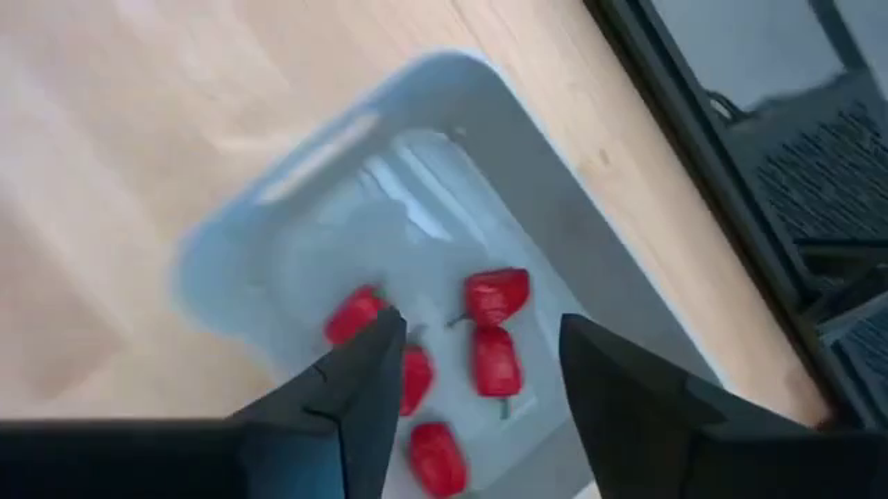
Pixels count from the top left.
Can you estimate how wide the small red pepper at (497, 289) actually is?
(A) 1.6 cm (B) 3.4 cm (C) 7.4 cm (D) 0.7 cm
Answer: B
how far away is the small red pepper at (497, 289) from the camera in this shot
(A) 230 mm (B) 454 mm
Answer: A
